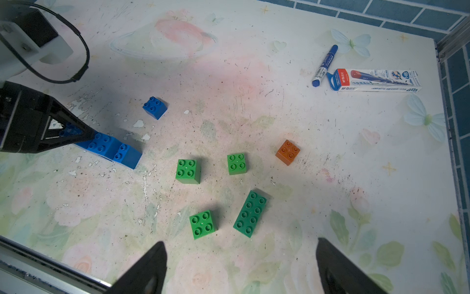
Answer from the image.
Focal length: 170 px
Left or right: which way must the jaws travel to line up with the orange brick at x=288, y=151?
right

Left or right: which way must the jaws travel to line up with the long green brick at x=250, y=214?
right

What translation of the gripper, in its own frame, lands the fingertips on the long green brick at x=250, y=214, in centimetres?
1.9 to the right, 11.7 down, 13.5 forward

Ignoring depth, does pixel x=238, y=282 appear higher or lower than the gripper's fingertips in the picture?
lower

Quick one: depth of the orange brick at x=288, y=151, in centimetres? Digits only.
30.3

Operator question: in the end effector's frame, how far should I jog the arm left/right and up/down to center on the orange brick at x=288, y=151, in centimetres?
9.2 to the right, 4.8 down

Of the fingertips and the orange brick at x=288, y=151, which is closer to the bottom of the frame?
the fingertips

